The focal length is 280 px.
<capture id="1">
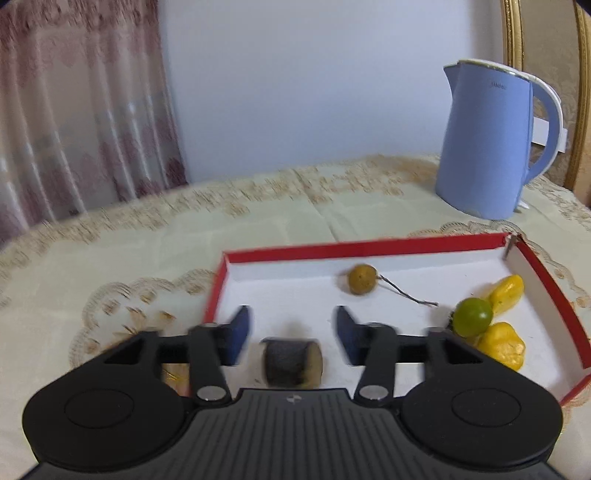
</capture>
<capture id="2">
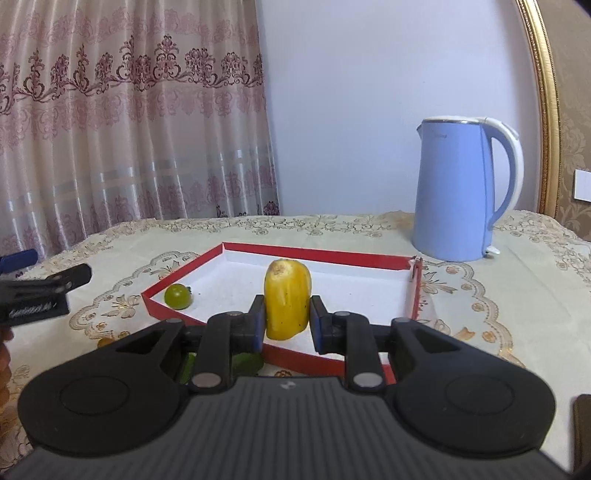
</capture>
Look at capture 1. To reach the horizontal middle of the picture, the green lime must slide left.
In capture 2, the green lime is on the left.
